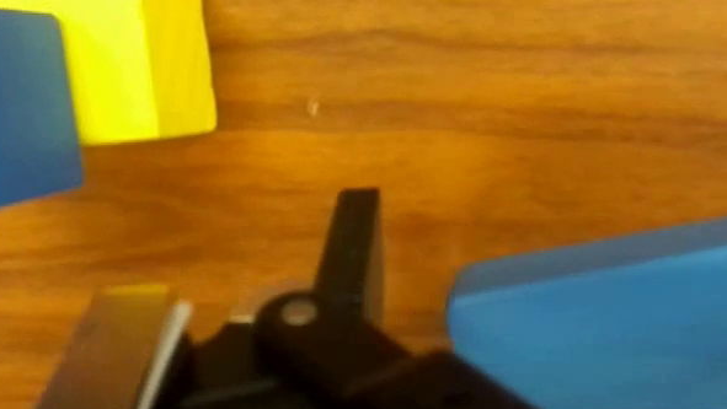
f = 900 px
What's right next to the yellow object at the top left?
a dark blue object
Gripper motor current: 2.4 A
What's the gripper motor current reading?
The gripper motor current is 2.4 A.
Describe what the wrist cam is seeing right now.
A blurry close-up of a wood-grain surface with blue and yellow block-like objects on it and a black gripper part at the bottom.
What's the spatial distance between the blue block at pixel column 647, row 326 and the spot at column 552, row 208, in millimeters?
39 mm
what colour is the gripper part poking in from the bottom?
black
